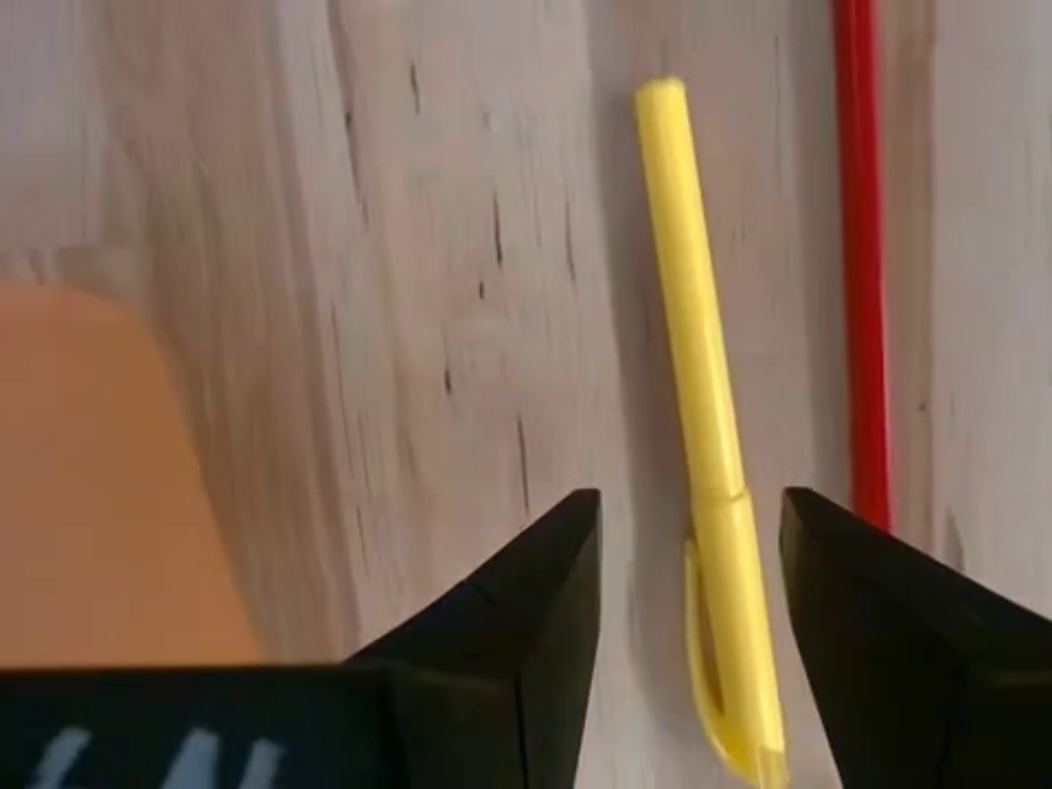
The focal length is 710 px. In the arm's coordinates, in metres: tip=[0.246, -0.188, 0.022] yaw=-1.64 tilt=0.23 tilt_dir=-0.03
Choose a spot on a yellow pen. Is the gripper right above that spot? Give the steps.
Yellow pen: at (698, 441)
Where the gripper would land: (689, 474)
Error right in the image ~ 0.001 m
Error up in the image ~ 0.006 m
Image right, in the arm's axes = (cos(yaw), sin(yaw)) = (cos(-1.64), sin(-1.64)) = (-0.069, -0.998)
Image up, in the arm's axes = (-sin(yaw), cos(yaw)) = (0.998, -0.069)
Move = error right * image right + error up * image up = 0.001 * (-0.069, -0.998) + 0.006 * (0.998, -0.069) = (0.006, -0.001) m
Target = tip + move = (0.246, -0.188) + (0.006, -0.001) = (0.252, -0.189) m
Distance to move = sqrt(0.006**2 + (-0.001)**2) = 0.006 m
Lined up (within 0.02 m)? 0.006 < 0.02, so yes
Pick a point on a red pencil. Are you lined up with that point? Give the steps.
Red pencil: at (862, 264)
Where the gripper would land: (689, 474)
Error right in the image ~ 0.031 m
Error up in the image ~ 0.039 m
Image right, in the arm's axes = (cos(yaw), sin(yaw)) = (cos(-1.64), sin(-1.64)) = (-0.069, -0.998)
Image up, in the arm's axes = (-sin(yaw), cos(yaw)) = (0.998, -0.069)
Move = error right * image right + error up * image up = 0.031 * (-0.069, -0.998) + 0.039 * (0.998, -0.069) = (0.037, -0.034) m
Target = tip + move = (0.246, -0.188) + (0.037, -0.034) = (0.283, -0.222) m
Distance to move = sqrt(0.037**2 + (-0.034)**2) = 0.050 m
Lined up (within 0.02 m)? 0.050 >= 0.02, so no
